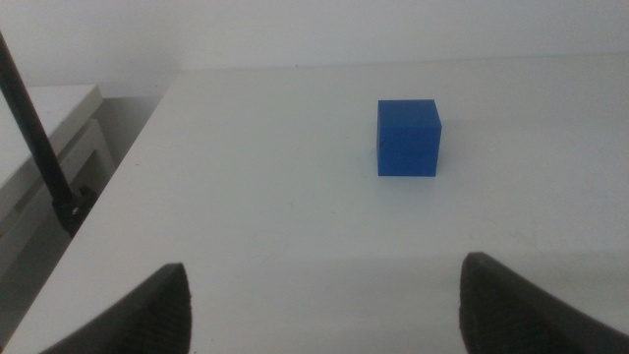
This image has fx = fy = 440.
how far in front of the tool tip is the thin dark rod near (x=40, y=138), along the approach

28.7 cm.

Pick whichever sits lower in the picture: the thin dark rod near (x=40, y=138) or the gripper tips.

The gripper tips.

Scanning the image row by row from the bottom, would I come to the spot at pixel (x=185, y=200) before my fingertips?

No.

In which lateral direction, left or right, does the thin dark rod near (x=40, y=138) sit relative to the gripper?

Left.

